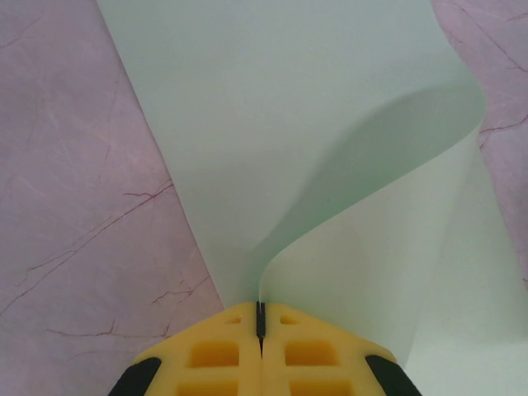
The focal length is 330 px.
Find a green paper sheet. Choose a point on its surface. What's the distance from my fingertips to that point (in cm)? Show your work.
Where the fingertips would meet: pixel (262, 321), depth ~ 9.3 cm
Green paper sheet: pixel (314, 124), depth ~ 9.6 cm
Forward = object depth - fingertip depth = 9.6 - 9.3 = 0.3 cm
Right of the fingertips ~ 1.6 cm
Down from the fingertips ~ -5.7 cm
Straight-line distance = sqrt(forward**2 + right**2 + down**2) = sqrt(0.3**2 + 1.6**2 + (-5.7)**2) = 5.9 cm
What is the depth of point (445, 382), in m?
0.106
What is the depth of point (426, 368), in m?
0.105
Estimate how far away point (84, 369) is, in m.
0.088
